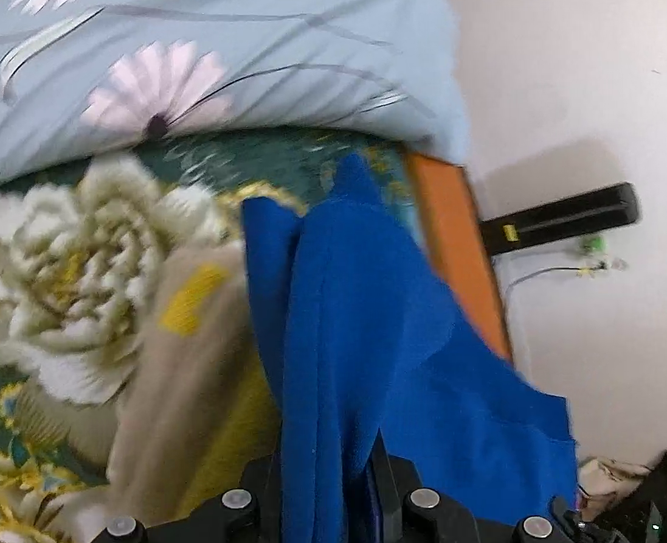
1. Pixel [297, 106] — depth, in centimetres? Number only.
33.7
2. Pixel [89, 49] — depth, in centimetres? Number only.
21.1
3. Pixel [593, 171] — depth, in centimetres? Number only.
106.0
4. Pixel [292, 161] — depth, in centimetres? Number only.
39.0
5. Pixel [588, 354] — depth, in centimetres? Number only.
119.4
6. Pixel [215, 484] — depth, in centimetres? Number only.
15.5
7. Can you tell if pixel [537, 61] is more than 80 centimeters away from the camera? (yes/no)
Yes.
